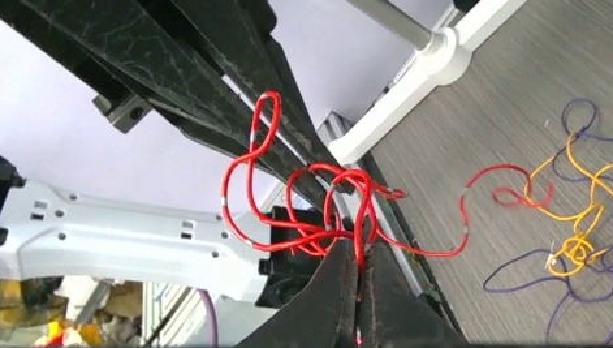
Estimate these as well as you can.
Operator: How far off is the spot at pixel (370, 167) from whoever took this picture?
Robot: Depth: 0.666 m.
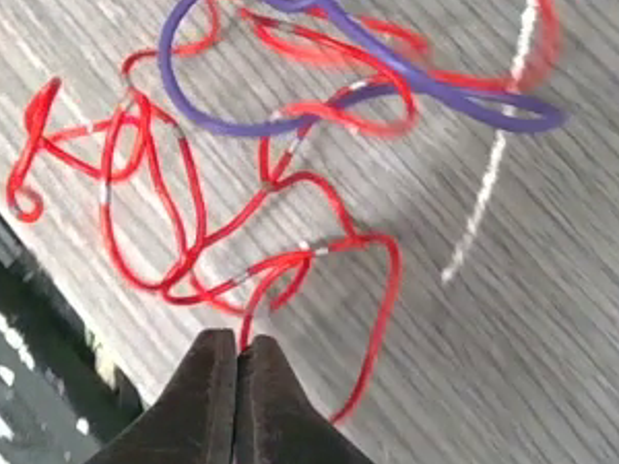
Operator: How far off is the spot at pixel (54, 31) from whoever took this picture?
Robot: Depth: 0.173 m.
